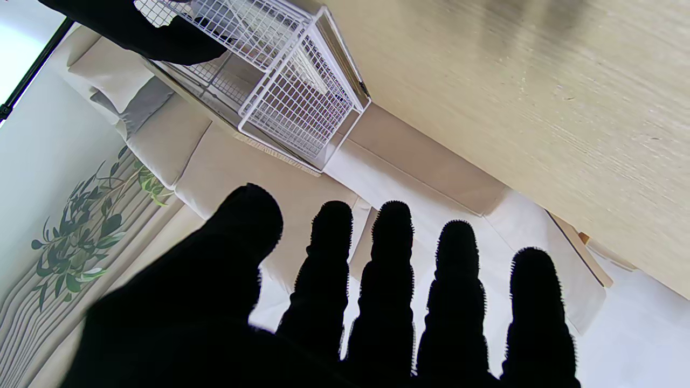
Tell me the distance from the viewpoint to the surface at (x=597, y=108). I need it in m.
Around 0.186 m.

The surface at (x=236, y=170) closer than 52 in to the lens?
yes

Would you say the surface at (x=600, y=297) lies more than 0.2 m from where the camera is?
yes

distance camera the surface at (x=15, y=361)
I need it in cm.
Maybe 60.9 cm.

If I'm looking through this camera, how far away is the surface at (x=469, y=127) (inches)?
13.0 in, roughly.

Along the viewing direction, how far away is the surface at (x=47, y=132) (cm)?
About 71.9 cm.

